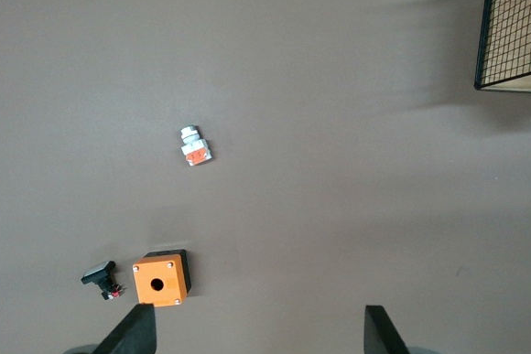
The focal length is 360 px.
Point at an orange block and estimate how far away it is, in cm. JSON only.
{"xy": [162, 273], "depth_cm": 58.0}
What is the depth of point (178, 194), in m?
0.623
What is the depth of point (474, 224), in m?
0.625
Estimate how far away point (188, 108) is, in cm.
60.1
